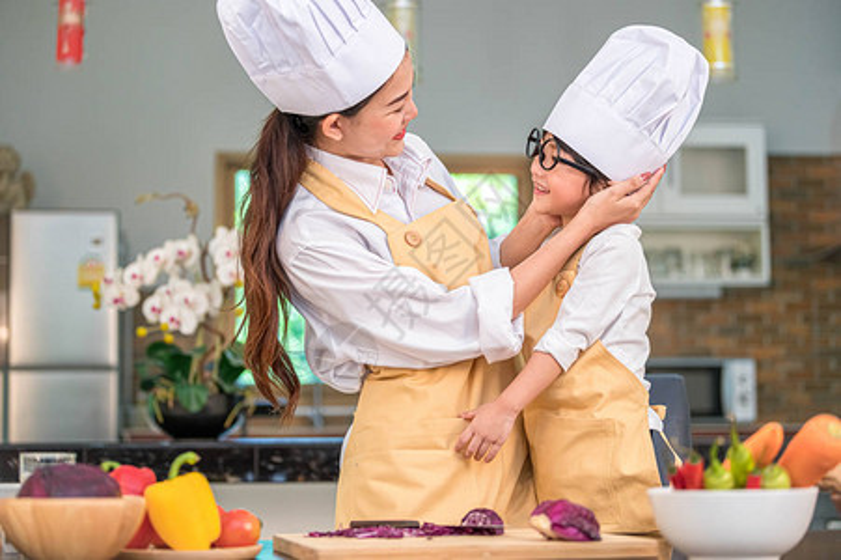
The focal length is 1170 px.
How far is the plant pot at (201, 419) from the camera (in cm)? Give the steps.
Endpoints: (151, 415), (231, 414)
Physical size ≈ 20.3 cm
Apparent size = √((231 - 151)² + (415 - 414)²) = 80 px
Depth = focal length · physical size / apparent size = 1170 · 20.3 / 80 = 296.9 cm
